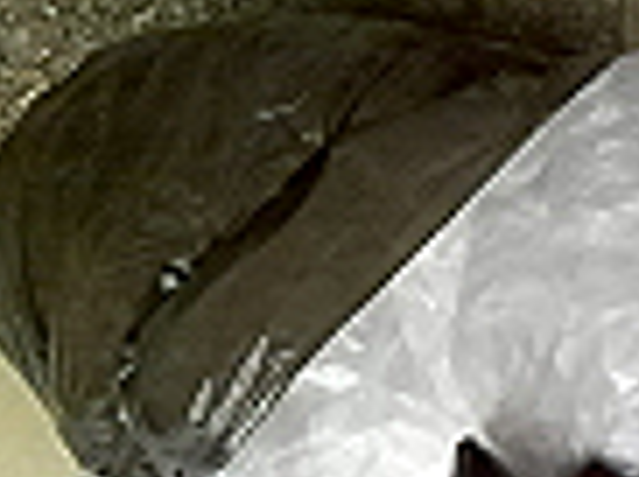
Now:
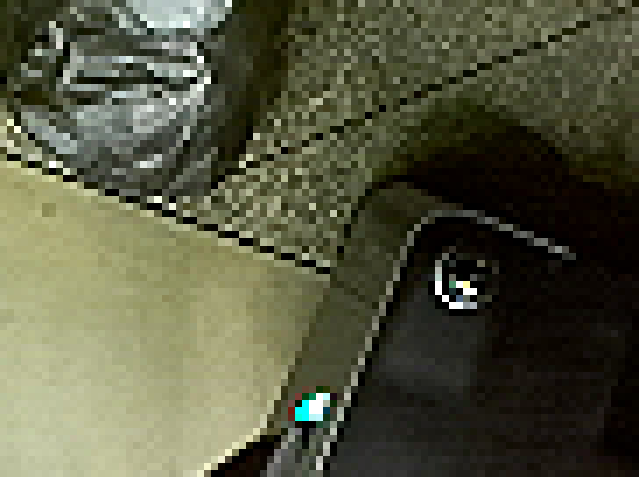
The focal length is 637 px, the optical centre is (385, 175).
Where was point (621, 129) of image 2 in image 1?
out of view
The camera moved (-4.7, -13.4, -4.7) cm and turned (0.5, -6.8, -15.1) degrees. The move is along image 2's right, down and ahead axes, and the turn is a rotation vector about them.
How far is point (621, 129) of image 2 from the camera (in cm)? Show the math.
In image 1: out of view, so can't triangulate
Depth ≈ 90.2 cm
